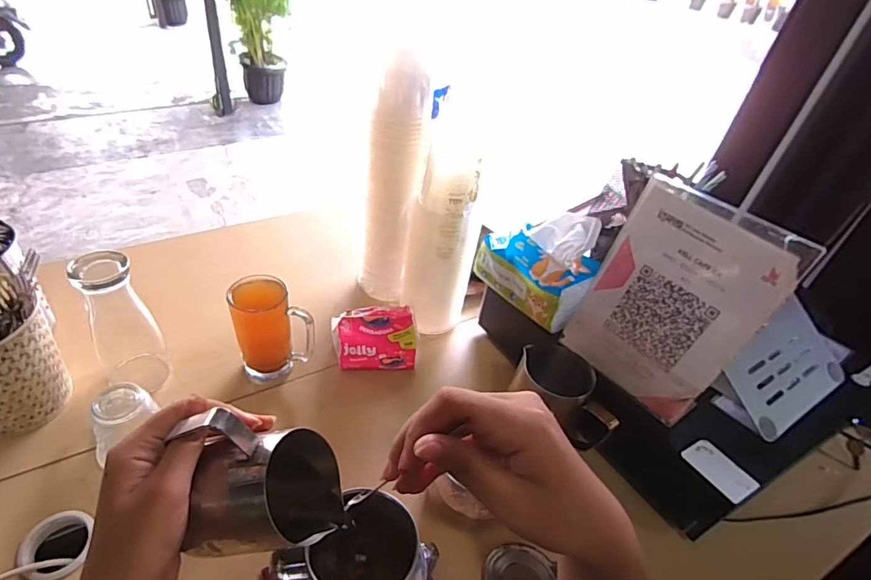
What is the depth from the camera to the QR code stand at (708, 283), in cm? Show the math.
Edges: (741, 210), (630, 396)
Actual span across the view ≈ 21.5 cm
Span in pixels = √((741 - 630)² + (396 - 210)²) = 217 px
Focal length ≈ 480 px
Depth = focal length · actual span / span in pixels = 480 · 21.5 / 217 = 47.6 cm
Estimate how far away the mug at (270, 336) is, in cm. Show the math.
Edges: (267, 275), (267, 384)
Actual span across the view ≈ 13.9 cm
Span in pixels = 384 - 275 = 109 px
Depth = focal length · actual span / span in pixels = 480 · 13.9 / 109 = 61.2 cm
